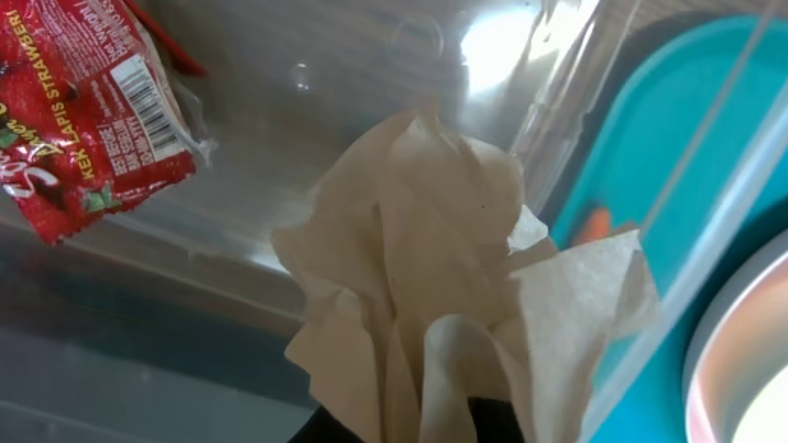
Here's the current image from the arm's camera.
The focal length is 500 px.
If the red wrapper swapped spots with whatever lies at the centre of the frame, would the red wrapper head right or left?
right

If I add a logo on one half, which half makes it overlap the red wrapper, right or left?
left

